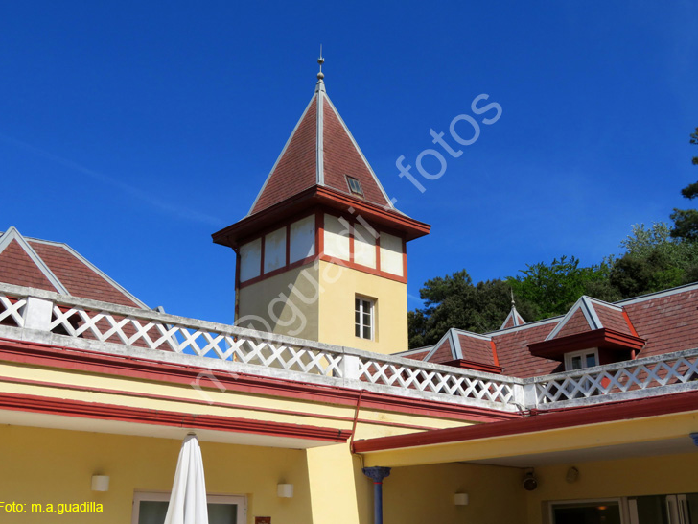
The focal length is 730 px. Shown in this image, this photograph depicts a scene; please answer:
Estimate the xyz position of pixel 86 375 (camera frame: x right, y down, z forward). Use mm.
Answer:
(-3144, 1362, 8750)

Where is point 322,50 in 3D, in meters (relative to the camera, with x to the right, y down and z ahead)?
(-0.83, -6.62, 22.86)

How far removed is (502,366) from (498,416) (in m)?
3.52

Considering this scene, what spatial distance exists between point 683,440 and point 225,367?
6.02 meters

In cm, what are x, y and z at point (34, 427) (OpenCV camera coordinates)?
(-362, 191, 841)

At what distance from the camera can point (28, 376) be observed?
27.3ft

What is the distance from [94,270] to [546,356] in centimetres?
914

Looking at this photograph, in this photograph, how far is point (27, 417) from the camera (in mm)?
7975

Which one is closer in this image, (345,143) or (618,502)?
(618,502)

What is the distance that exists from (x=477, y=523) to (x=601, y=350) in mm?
4353

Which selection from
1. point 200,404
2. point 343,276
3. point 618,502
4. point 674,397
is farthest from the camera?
point 343,276

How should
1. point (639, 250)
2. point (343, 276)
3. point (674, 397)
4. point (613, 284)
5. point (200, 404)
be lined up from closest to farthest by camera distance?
point (674, 397) < point (200, 404) < point (343, 276) < point (613, 284) < point (639, 250)

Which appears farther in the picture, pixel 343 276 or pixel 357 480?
pixel 343 276

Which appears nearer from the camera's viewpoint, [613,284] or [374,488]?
[374,488]

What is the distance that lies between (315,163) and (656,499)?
1186cm

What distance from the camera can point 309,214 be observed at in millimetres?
18576

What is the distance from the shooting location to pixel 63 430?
8608 millimetres

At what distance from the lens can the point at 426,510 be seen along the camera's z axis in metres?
11.7

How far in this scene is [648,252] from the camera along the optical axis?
4261 centimetres

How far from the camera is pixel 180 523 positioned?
7804mm

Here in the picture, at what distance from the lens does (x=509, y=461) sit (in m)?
12.0

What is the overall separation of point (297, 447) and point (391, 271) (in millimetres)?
9686

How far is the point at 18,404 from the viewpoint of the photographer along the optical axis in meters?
7.54
